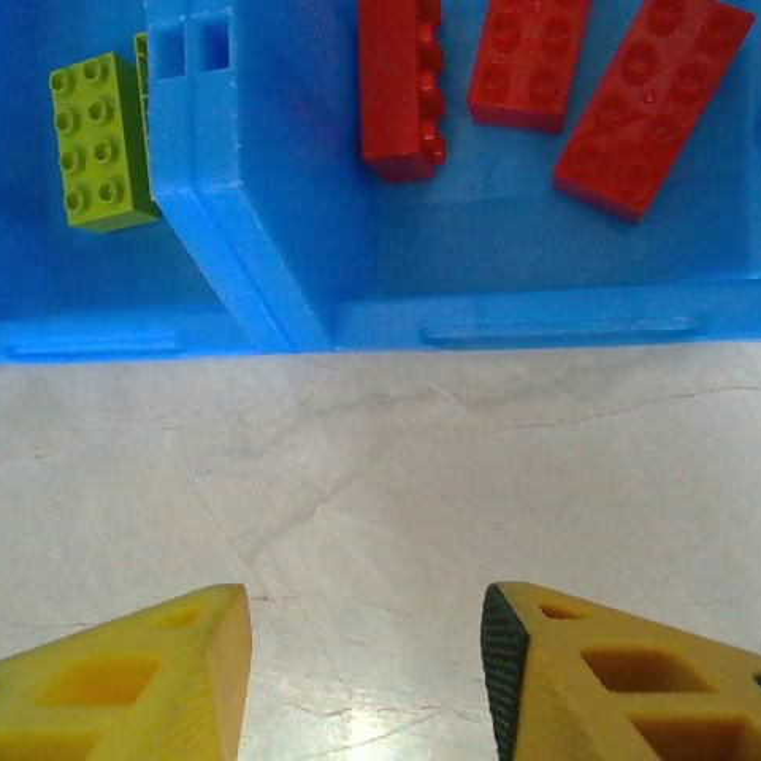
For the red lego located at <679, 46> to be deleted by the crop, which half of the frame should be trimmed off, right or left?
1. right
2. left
1
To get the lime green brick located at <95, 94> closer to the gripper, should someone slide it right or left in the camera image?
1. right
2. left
1
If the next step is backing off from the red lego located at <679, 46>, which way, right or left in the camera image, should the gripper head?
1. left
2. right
1
